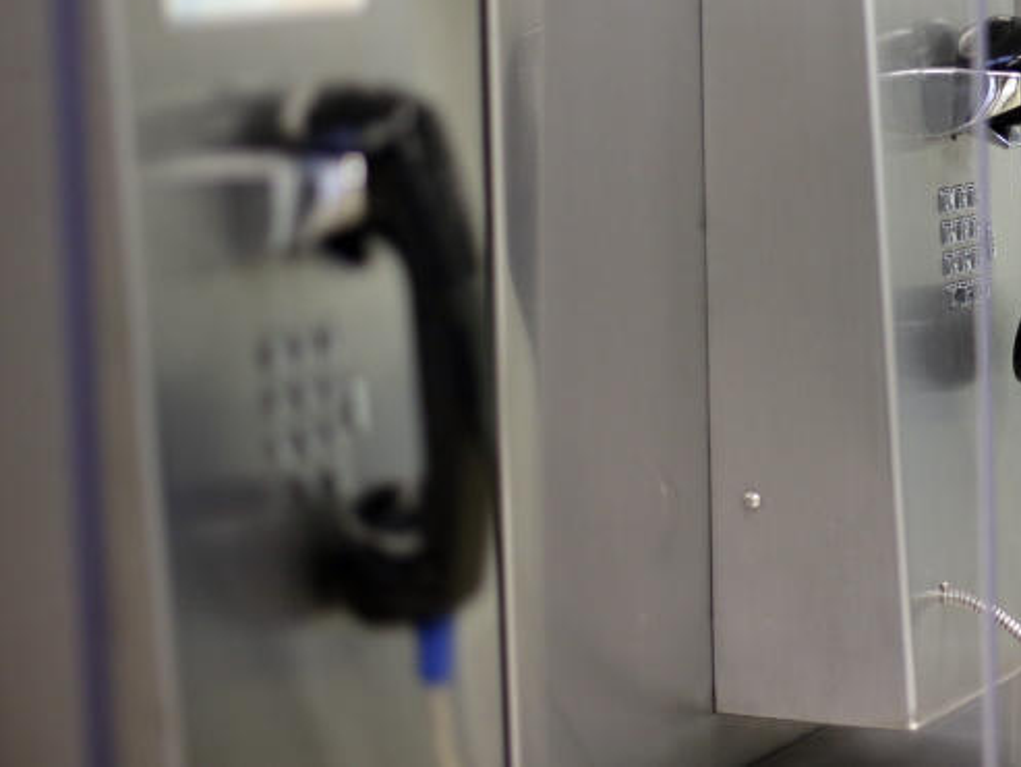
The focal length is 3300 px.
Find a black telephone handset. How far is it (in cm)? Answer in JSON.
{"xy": [446, 324], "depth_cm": 148.6}
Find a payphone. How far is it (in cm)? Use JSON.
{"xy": [879, 235], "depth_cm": 174.8}
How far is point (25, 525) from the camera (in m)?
1.44
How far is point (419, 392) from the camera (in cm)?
147.4
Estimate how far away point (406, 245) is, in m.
1.47
